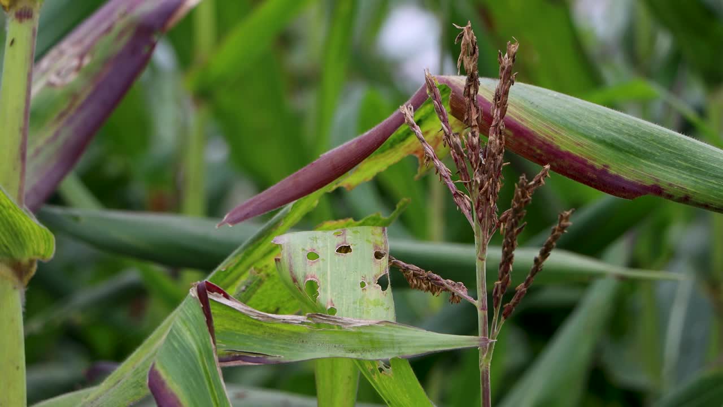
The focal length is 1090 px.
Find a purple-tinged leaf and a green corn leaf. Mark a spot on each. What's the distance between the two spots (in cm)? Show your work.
Purple-tinged leaf: at (322, 169), depth ≈ 88.0 cm
Green corn leaf: at (221, 242), depth ≈ 118.6 cm
Gap across the image ≈ 14.0 cm
Depth gap = 118.6 - 88.0 = 30.6 cm
Total distance = √(gap across the image² + depth gap²) = √(14.0² + 30.6²) = 33.7 cm
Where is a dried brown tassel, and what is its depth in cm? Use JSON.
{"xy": [497, 141], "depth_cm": 76.2}
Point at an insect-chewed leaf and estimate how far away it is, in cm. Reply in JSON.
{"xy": [314, 337], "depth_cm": 81.0}
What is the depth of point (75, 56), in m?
1.193
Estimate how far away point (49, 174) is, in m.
1.127
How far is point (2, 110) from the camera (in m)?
0.921
